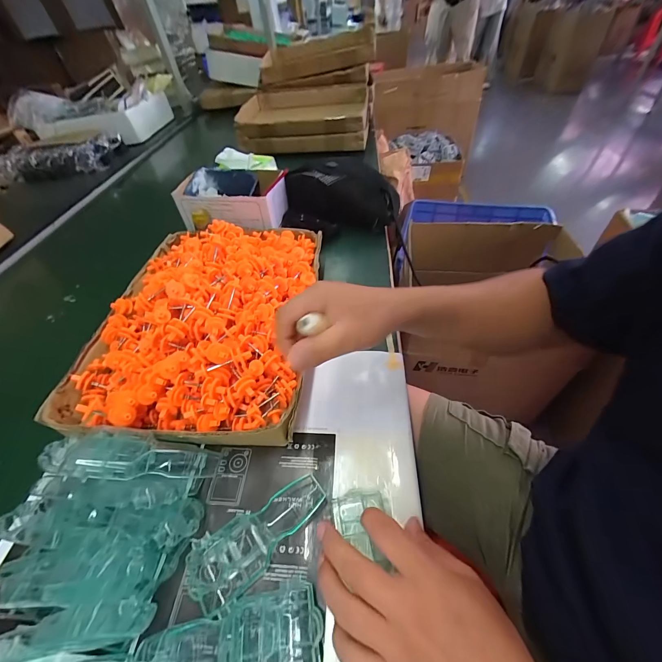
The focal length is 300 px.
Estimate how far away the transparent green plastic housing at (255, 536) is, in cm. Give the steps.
Opposite edges: (186, 592), (319, 484)
Physical size ≈ 15.6 cm
Apparent size = √((319 - 186)² + (592 - 484)²) = 171 px
Depth = focal length · physical size / apparent size = 300 · 15.6 / 171 = 27.4 cm
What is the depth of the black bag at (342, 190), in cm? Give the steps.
Opposite edges: (287, 195), (399, 196)
Physical size ≈ 21.8 cm
Apparent size = √((399 - 287)² + (196 - 195)²) = 112 px
Depth = focal length · physical size / apparent size = 300 · 21.8 / 112 = 58.4 cm
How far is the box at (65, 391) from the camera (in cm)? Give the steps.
Opposite edges: (34, 418), (297, 416)
Physical size ≈ 37.0 cm
Apparent size = √((297 - 34)² + (418 - 416)²) = 263 px
Depth = focal length · physical size / apparent size = 300 · 37.0 / 263 = 42.2 cm
